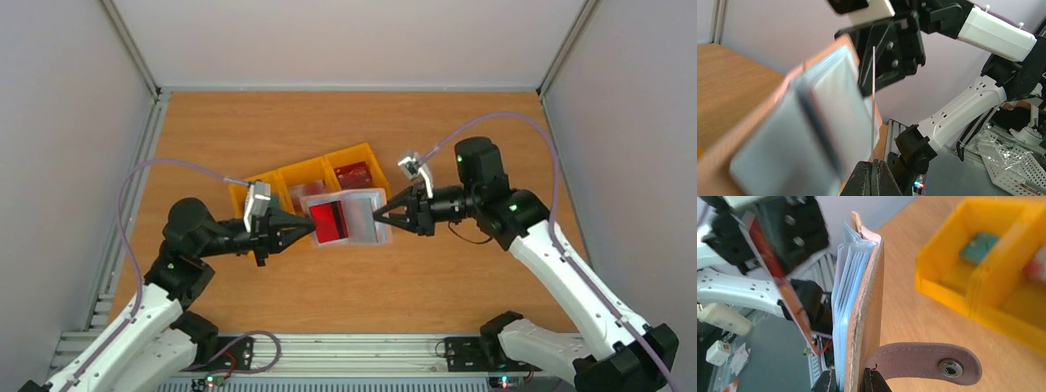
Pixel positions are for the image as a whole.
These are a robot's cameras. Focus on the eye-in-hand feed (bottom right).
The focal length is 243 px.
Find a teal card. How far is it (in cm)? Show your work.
Position in the image: (978, 244)
Endpoints: (967, 260), (989, 233)
Size in pixels = √((989 − 967)² + (260 − 233)²) = 35 px
True size ≈ 5.9 cm
Depth = focal length × true size / size in pixels = 243 × 5.9 / 35 = 41.0 cm
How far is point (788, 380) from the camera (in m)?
0.575
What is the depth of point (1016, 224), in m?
0.327
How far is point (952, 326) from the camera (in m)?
0.391
